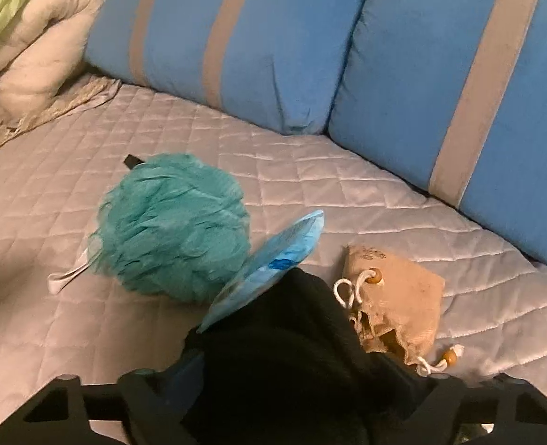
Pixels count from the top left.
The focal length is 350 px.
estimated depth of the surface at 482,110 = 31.6 cm
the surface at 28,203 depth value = 36.1 cm
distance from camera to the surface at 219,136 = 49.6 cm
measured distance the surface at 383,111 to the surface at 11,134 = 64.4 cm
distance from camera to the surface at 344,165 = 43.4 cm
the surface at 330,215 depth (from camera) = 36.5 cm
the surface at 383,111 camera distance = 40.4 cm
